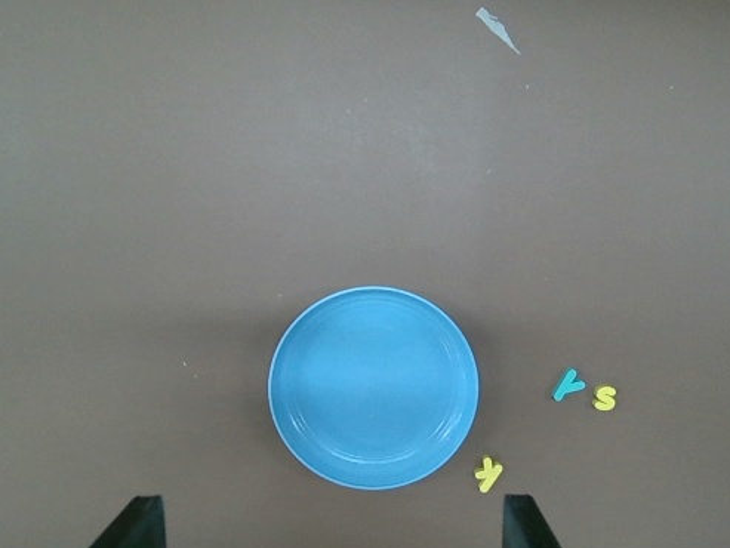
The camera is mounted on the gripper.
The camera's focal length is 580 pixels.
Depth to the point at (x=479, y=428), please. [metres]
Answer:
0.565
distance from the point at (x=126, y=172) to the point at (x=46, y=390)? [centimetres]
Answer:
23.0
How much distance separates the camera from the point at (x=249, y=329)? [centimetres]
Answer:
55.6
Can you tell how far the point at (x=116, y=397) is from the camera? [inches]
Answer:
22.2
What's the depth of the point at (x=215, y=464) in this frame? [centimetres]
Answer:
57.1
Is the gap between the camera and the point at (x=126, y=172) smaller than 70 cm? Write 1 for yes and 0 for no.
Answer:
1
